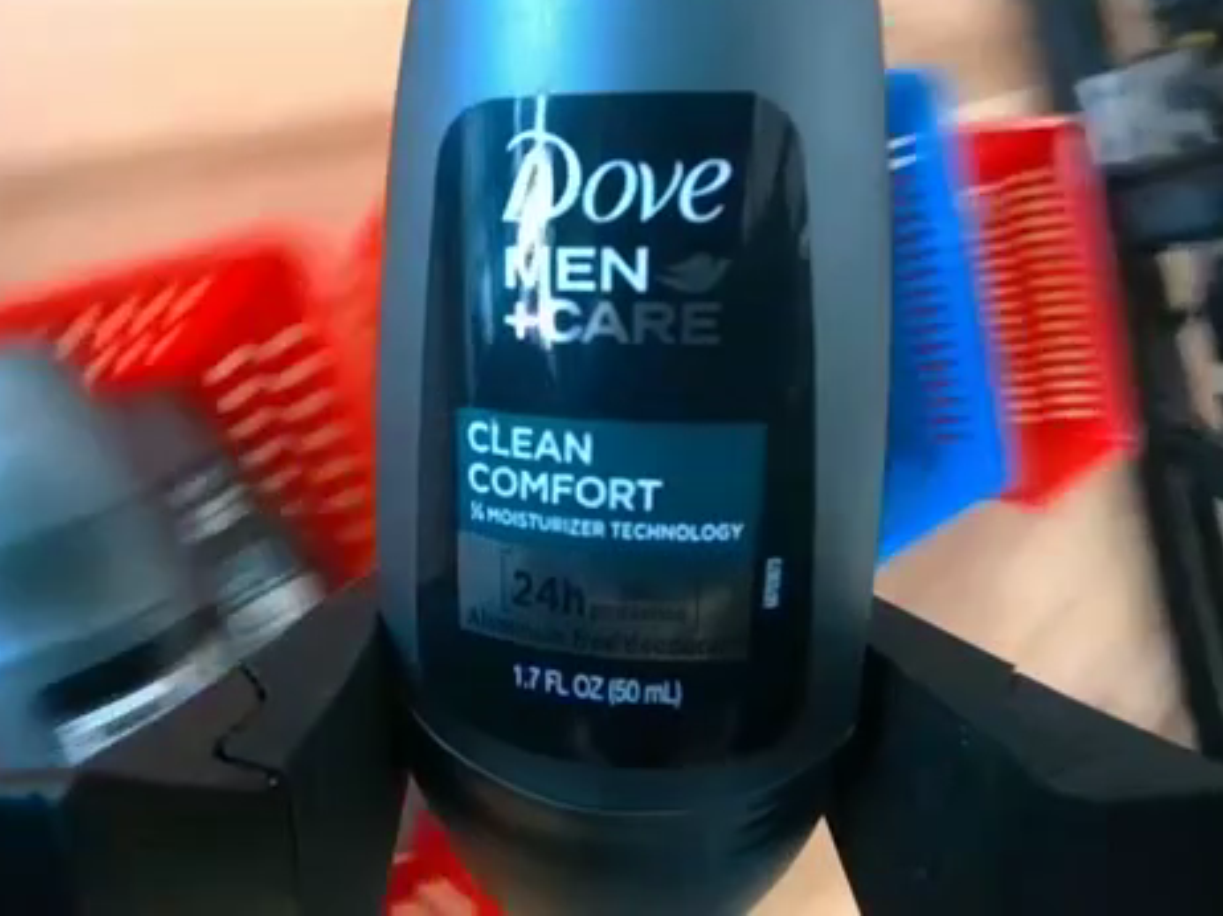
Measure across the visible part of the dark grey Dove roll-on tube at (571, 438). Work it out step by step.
Real size ≈ 4.7 cm
Opposite edges: (379, 438), (882, 438)
Size in pixels = 882 - 379 = 503 px
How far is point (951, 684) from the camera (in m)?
0.072
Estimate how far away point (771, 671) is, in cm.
7.5
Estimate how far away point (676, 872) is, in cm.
8.0
